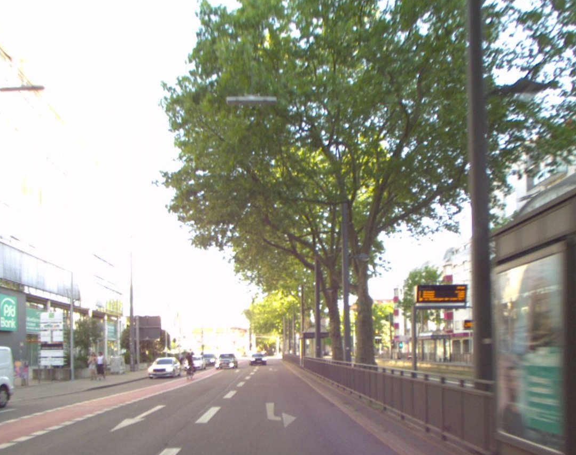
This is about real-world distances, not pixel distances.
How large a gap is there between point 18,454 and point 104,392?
15.1 meters

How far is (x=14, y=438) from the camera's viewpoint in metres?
9.14

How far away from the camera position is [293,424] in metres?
10.2

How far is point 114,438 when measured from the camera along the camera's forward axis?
8.98 meters

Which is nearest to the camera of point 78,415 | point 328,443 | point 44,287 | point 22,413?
point 328,443

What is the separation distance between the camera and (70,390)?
72.9 feet

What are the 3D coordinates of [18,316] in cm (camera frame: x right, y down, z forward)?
(-2110, 677, 3638)

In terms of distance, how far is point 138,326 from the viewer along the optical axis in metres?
41.1

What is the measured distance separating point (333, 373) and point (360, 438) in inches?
383

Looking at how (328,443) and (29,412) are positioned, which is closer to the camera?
(328,443)

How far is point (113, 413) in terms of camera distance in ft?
42.3

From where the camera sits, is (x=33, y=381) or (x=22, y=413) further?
(x=33, y=381)

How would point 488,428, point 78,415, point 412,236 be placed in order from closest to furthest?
point 488,428 → point 78,415 → point 412,236

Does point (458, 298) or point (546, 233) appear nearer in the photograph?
point (546, 233)

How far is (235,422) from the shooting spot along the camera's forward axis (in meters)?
10.7

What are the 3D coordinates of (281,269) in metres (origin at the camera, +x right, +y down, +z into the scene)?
(-0.60, 3.29, 37.92)

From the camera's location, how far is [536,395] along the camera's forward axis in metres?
4.28

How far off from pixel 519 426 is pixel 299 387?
16.5 meters

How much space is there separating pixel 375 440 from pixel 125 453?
4328mm

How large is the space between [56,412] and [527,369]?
44.6ft

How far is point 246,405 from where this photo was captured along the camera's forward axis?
1420 centimetres

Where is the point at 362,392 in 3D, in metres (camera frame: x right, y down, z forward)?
(1.97, 4.33, 12.45)

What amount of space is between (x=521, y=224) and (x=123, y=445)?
7.31 meters
